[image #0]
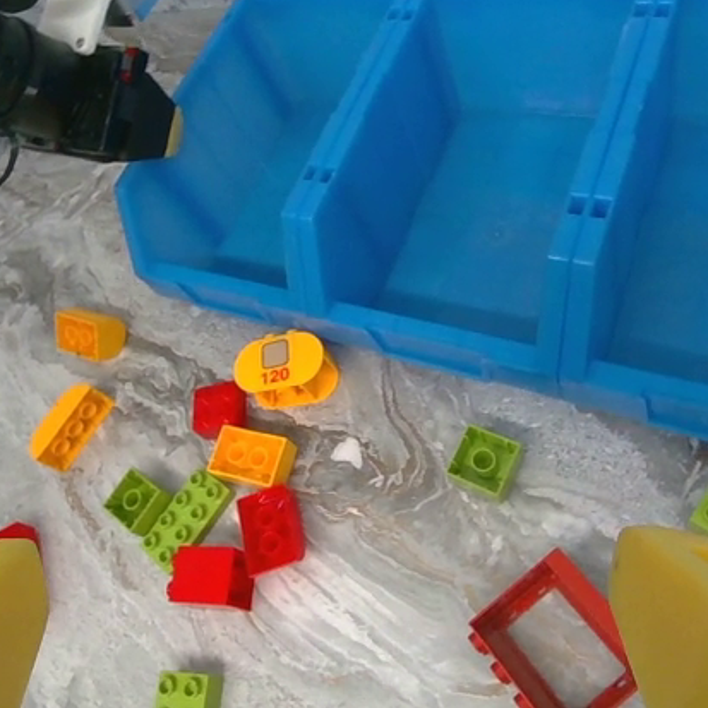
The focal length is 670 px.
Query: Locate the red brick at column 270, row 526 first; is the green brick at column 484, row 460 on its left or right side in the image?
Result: right
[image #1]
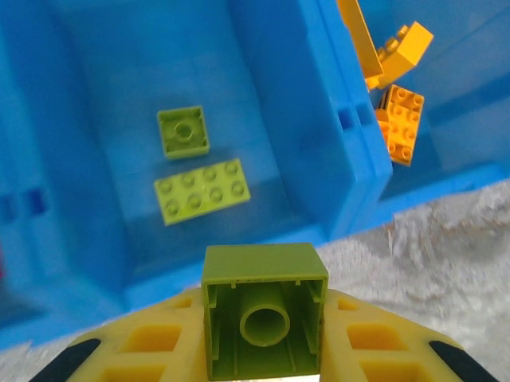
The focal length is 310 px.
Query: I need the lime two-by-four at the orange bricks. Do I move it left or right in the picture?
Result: right
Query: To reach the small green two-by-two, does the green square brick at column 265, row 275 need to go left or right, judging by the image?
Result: left
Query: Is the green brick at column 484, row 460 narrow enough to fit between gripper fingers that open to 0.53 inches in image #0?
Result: Nope
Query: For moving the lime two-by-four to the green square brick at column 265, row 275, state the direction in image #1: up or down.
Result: down
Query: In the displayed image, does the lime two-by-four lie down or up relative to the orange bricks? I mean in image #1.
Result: down
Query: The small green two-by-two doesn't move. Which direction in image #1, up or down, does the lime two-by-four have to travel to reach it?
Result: up
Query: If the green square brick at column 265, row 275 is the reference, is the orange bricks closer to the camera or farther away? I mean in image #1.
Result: farther
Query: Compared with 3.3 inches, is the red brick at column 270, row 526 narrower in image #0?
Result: Yep
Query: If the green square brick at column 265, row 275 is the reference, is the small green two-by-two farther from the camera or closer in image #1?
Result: farther
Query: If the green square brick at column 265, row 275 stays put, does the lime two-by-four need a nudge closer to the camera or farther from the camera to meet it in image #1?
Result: closer
